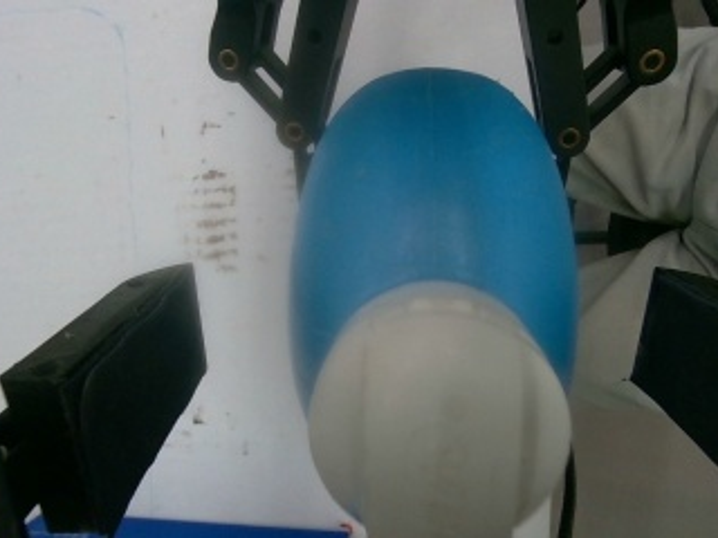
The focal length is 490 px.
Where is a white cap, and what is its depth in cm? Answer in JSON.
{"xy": [440, 429], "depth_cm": 5.2}
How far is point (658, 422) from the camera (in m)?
0.992
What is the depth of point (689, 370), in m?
0.093
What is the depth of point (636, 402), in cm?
44.9
